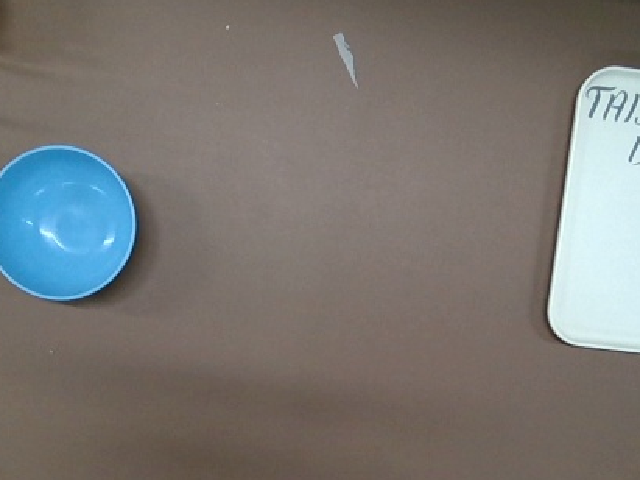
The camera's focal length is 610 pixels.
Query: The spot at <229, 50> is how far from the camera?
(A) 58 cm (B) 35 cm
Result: (A) 58 cm
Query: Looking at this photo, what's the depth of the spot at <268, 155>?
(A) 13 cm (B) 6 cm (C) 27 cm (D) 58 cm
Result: (D) 58 cm
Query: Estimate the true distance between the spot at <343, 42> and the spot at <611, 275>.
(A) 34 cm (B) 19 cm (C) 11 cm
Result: (A) 34 cm
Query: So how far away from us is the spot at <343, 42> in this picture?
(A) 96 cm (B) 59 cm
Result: (B) 59 cm
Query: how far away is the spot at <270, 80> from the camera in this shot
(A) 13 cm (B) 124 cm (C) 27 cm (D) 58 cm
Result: (D) 58 cm
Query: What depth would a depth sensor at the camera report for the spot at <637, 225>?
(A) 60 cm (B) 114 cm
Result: (A) 60 cm
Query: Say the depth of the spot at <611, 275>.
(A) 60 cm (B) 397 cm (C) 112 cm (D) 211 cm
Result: (A) 60 cm
